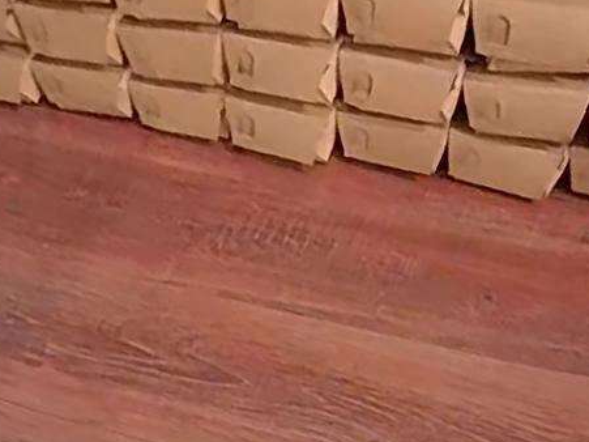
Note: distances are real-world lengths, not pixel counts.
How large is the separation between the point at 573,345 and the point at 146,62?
0.40 meters

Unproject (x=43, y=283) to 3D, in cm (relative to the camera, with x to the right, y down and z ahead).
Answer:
(-18.6, 4.8, 58.0)

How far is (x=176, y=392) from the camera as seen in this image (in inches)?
20.08

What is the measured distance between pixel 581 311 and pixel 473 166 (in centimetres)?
15.1

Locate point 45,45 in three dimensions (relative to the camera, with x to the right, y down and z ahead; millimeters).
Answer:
(-211, -144, 687)

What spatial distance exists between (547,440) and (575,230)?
0.631ft

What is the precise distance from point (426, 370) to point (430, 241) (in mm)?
125

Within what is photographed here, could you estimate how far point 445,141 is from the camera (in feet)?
2.11

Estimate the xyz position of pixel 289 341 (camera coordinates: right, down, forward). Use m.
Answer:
(-0.004, 0.085, 0.539)

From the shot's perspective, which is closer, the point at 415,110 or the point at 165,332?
the point at 165,332

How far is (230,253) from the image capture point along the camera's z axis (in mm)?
605

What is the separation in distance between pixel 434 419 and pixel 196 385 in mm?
157

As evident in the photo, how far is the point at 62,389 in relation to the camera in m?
0.51

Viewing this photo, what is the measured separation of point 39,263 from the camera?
1.961 ft

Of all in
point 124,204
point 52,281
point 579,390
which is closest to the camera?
point 579,390

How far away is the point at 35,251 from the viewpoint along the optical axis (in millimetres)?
607

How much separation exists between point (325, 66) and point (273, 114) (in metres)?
0.06

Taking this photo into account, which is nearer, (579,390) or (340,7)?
(579,390)

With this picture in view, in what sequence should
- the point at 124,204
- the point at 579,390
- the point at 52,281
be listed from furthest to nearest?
the point at 124,204 → the point at 52,281 → the point at 579,390

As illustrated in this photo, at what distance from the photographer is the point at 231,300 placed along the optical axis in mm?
564

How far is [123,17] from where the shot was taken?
2.133 ft

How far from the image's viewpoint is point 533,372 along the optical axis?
519 mm
